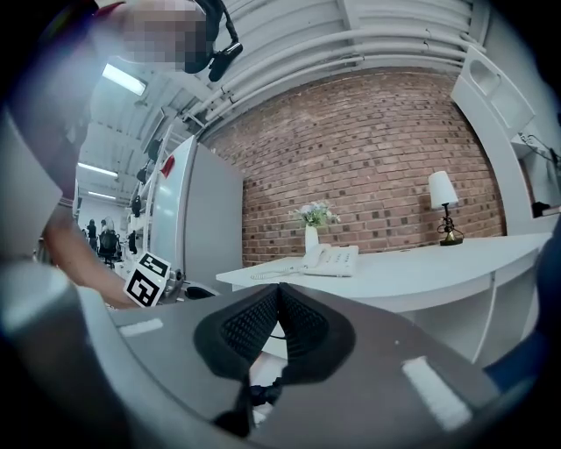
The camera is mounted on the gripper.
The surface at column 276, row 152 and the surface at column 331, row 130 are 0.507 m apart.
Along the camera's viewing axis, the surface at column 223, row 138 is 1.544 m out.
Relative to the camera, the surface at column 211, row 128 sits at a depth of 1.729 m.
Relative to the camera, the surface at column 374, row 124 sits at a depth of 0.752 m.
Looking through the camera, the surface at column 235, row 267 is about 0.956 m away.
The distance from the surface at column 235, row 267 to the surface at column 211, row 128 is 2.141 m.
